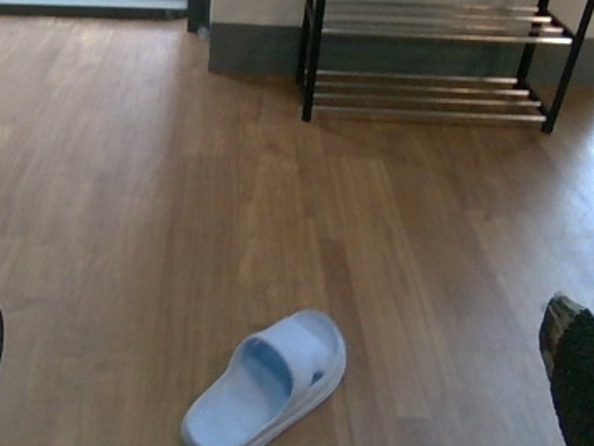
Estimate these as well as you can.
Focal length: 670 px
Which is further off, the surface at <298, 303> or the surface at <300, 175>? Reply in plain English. Of the surface at <298, 303> and the surface at <300, 175>, the one farther from the camera is the surface at <300, 175>.
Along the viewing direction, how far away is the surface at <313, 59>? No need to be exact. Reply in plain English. The distance between the lens and the surface at <313, 59> is 122 centimetres.
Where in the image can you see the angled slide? <268, 385>
